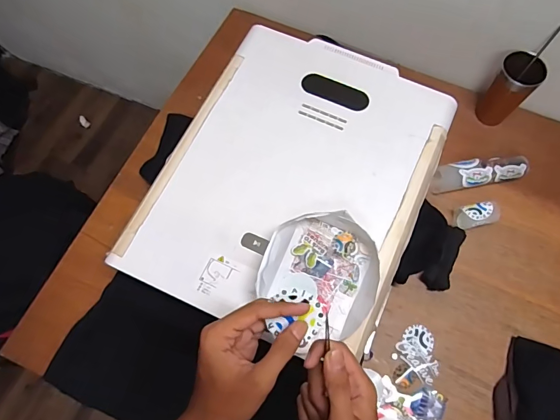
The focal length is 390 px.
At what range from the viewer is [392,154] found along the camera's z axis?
2.099 feet

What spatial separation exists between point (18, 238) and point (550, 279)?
121.4cm

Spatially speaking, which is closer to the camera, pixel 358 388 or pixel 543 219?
pixel 358 388

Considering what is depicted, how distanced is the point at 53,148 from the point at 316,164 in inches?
63.42

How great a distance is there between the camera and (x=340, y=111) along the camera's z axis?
0.67 meters

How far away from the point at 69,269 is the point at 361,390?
2.076 ft

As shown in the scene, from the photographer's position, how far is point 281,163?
64.4cm

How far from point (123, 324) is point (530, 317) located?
719mm

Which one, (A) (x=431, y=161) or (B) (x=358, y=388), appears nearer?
(B) (x=358, y=388)

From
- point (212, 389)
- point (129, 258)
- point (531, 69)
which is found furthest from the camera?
point (531, 69)

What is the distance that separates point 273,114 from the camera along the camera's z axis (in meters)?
0.68

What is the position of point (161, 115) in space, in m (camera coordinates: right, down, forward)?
(-0.259, -0.205, 0.879)

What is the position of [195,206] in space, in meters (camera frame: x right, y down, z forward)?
(-0.132, -0.006, 0.628)

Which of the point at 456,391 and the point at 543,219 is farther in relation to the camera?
the point at 543,219

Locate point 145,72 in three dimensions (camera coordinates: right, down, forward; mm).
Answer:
(-649, -667, 1958)

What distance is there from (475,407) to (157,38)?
189.1 centimetres

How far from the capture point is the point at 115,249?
0.61 metres

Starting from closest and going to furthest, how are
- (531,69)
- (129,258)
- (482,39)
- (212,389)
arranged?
1. (212,389)
2. (129,258)
3. (531,69)
4. (482,39)

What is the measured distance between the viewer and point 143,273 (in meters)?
0.59

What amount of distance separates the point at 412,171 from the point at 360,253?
0.549ft

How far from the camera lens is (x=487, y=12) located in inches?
32.62

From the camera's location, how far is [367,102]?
0.68 meters

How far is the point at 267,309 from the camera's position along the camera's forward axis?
0.35 metres
